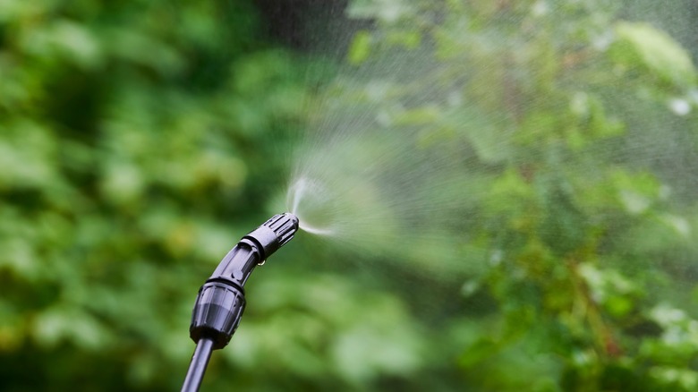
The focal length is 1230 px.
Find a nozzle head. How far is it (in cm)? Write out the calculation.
Location: (274, 233)
Edge pixels: (259, 244), (297, 217)
Size in the image = sqrt((297 - 259)^2 + (244 - 217)^2) = 47 px
Physical size ≈ 2.5 cm
Depth = focal length * physical size / size in the image = 1230 * 2.5 / 47 = 65.4 cm
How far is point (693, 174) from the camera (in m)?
0.824
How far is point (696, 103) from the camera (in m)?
0.796
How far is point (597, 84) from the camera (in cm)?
82.2
